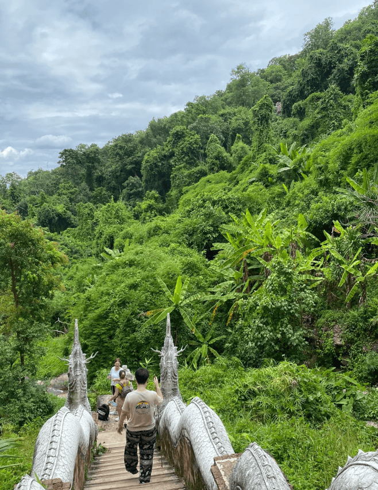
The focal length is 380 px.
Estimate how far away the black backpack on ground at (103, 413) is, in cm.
726.2
